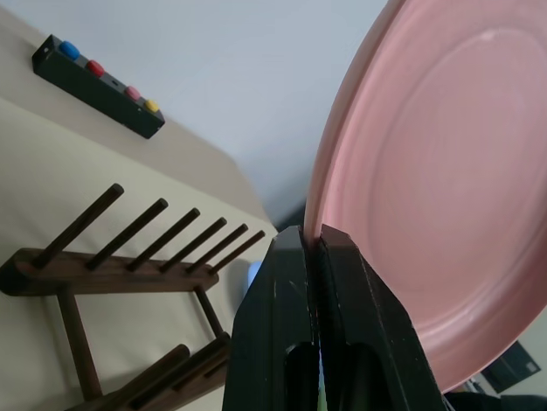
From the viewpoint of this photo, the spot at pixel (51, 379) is 7.5 in away.
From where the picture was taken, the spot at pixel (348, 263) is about 3.0 in away.
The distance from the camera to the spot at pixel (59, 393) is 7.4 in.
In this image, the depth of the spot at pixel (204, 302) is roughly 13.3 in.
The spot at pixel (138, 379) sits 7.1 in from the camera.
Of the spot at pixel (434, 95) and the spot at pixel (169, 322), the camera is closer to the spot at pixel (434, 95).
